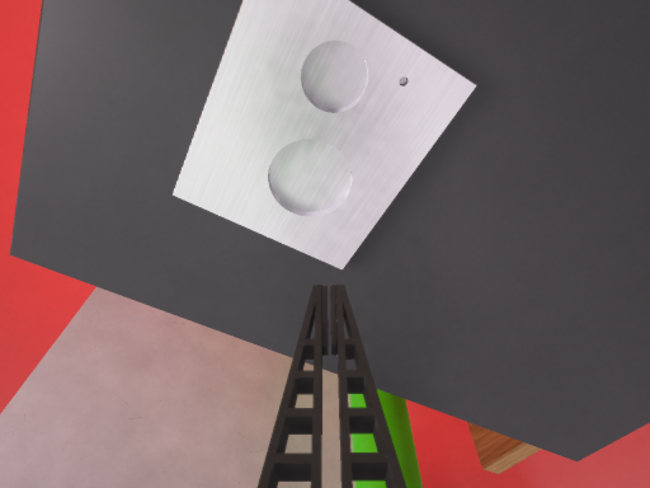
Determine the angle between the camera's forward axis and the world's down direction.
34°
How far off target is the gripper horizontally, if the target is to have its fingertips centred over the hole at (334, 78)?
5 cm
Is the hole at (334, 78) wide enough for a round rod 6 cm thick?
no
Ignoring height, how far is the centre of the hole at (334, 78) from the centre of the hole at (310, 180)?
6 cm
